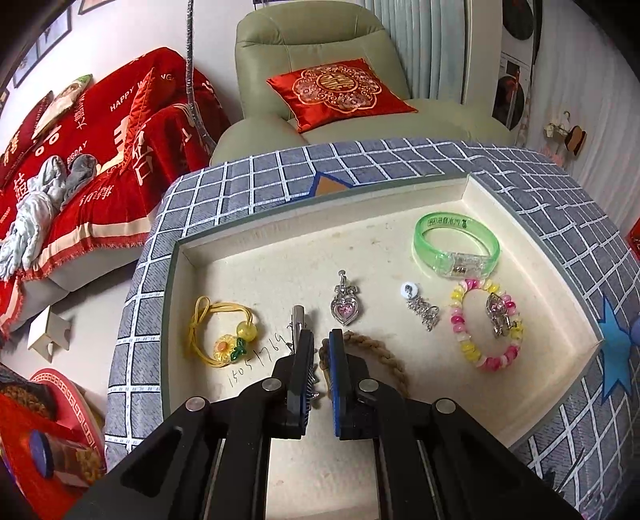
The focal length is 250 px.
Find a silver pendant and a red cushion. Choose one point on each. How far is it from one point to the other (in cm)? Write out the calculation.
Silver pendant: at (345, 306), depth ≈ 15.9 cm
Red cushion: at (321, 94), depth ≈ 64.9 cm
Gap across the image ≈ 60.2 cm
Depth gap = 64.9 − 15.9 = 49.0 cm
Total distance = √(gap across the image² + depth gap²) = √(60.2² + 49.0²) = 77.6 cm
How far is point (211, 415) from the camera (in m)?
0.07
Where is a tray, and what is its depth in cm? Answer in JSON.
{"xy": [283, 259], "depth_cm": 19.6}
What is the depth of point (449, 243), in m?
0.19
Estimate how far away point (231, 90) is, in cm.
105.4
